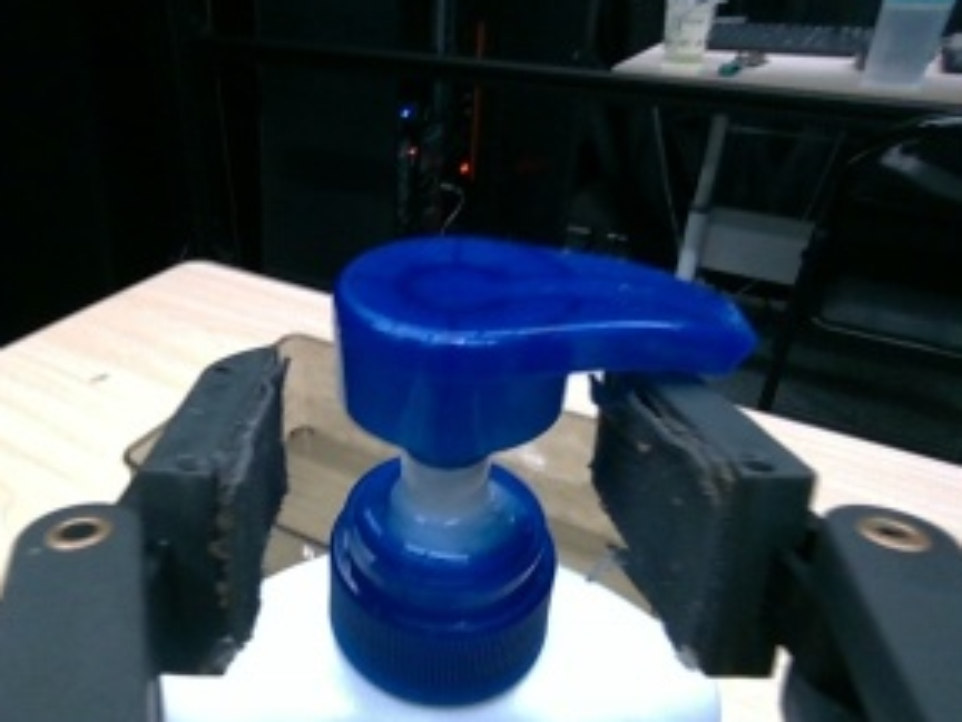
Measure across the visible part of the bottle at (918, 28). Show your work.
Actual size ≈ 8.8 cm
Opposite edges: (878, 14), (941, 37)
Size in the image = √((941 − 878)² + (37 − 14)²) = 67 px
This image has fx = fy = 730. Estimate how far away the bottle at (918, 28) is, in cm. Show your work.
Depth = focal length × actual size ÷ size in the image = 730 × 8.8 ÷ 67 = 95.9 cm
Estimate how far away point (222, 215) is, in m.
1.704
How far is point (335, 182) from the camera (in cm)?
175.2
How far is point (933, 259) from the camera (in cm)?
115.3
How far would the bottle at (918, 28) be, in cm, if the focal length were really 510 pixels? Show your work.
Depth = focal length × actual size ÷ size in the image = 510 × 8.8 ÷ 67 = 67.0 cm
